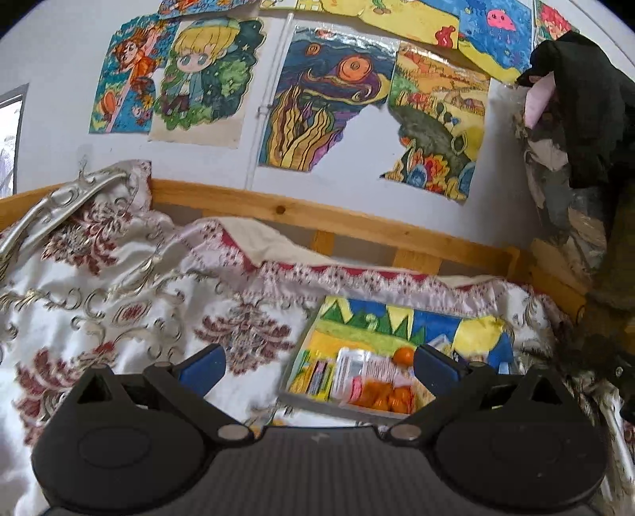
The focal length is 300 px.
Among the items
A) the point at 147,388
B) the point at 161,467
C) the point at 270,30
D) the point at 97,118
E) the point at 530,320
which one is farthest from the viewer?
the point at 97,118

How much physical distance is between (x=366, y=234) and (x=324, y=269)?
138mm

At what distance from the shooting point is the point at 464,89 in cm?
56.8

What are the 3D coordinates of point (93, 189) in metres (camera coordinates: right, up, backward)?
(-0.399, 0.152, -0.388)

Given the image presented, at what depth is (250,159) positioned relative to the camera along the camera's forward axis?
643 millimetres

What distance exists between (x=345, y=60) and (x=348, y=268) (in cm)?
49.1

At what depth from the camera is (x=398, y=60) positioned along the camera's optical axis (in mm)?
551

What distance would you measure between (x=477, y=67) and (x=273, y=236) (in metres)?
0.686

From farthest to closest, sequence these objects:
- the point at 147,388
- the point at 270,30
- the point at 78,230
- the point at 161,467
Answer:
the point at 270,30, the point at 78,230, the point at 147,388, the point at 161,467

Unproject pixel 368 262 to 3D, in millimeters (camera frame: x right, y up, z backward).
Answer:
(111, 30, -668)

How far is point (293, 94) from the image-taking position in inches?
23.14

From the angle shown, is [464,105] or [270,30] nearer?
[270,30]

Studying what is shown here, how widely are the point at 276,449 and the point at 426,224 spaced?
2.357 ft

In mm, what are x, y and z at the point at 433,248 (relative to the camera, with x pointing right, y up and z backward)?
(263, 64, -649)

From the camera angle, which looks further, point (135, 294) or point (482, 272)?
point (482, 272)

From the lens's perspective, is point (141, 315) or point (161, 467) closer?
point (161, 467)

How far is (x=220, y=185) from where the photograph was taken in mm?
662

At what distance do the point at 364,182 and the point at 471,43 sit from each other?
1.646ft

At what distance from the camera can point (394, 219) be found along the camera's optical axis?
69.2 cm

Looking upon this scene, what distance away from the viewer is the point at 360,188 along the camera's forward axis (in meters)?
0.669

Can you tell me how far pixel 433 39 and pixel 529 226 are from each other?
0.571m

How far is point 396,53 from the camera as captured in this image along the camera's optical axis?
544 mm

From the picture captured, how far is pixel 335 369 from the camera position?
413mm
